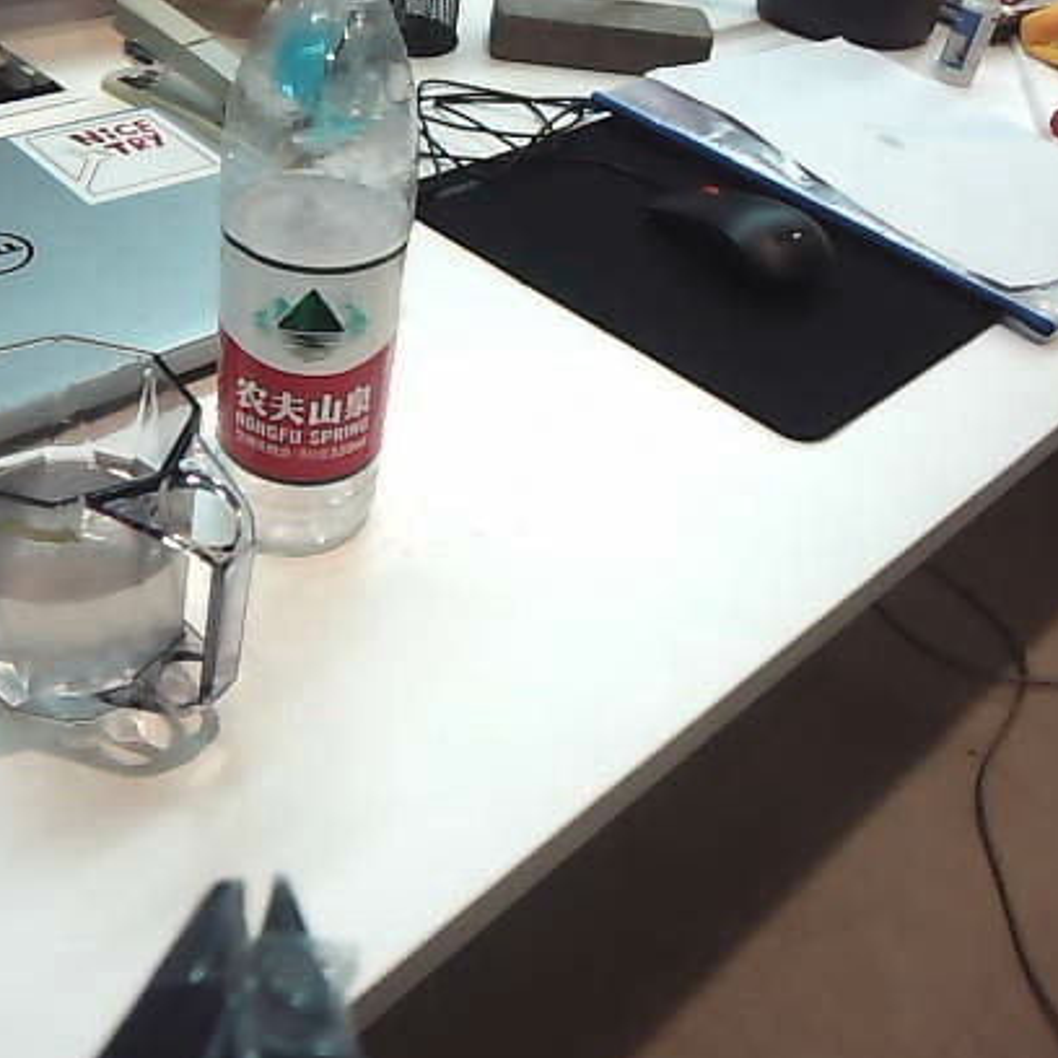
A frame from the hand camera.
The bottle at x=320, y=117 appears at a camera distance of 34.1cm.
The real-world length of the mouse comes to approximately 10.6cm.
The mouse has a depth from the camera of 62.4cm.
